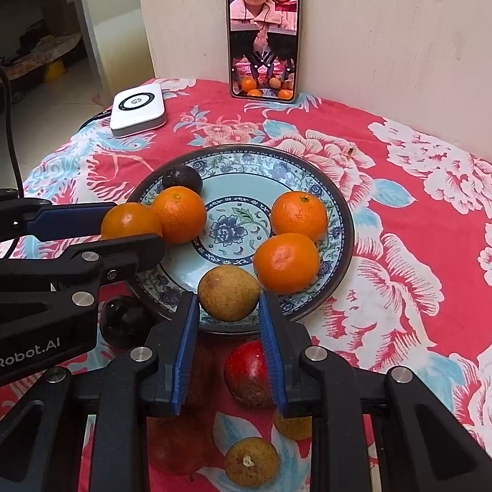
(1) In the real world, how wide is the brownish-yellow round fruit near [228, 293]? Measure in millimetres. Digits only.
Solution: 25
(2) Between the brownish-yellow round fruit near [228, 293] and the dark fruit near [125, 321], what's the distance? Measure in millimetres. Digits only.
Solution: 58
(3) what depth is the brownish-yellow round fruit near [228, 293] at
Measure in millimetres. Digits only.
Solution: 113
